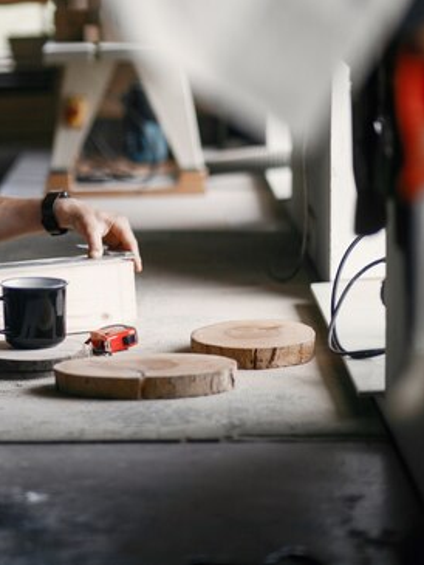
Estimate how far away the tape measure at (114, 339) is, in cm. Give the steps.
Edge pixels: (85, 344), (137, 331)
True span: about 6.2 cm
Span in the image = sqrt((137 - 85)^2 + (344 - 331)^2) = 54 px
Focal length: about 2130 px
Distance = focal length * true span / span in the image = 2130 * 6.2 / 54 = 244.6 cm
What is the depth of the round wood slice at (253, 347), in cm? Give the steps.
Edge pixels: (190, 344), (315, 344)
True span: about 14.4 cm
Span in the image = 315 - 190 = 125 px
Distance = focal length * true span / span in the image = 2130 * 14.4 / 125 = 245.4 cm
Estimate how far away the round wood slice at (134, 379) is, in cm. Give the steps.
Edge pixels: (54, 375), (236, 375)
True span: about 19.7 cm
Span in the image = 236 - 54 = 182 px
Distance = focal length * true span / span in the image = 2130 * 19.7 / 182 = 230.6 cm
